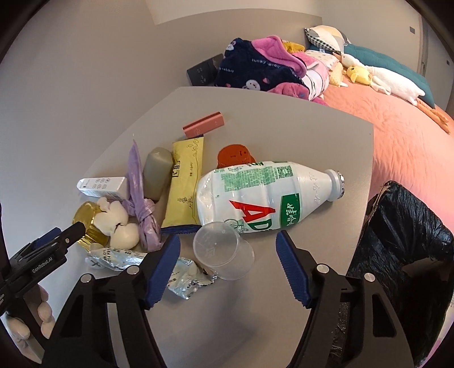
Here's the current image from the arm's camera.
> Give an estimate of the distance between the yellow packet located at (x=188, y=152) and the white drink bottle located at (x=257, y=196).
11.5 cm.
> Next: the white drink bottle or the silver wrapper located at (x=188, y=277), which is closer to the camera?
The silver wrapper.
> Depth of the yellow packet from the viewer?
21.3 cm.
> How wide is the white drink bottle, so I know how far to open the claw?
6.2 cm.
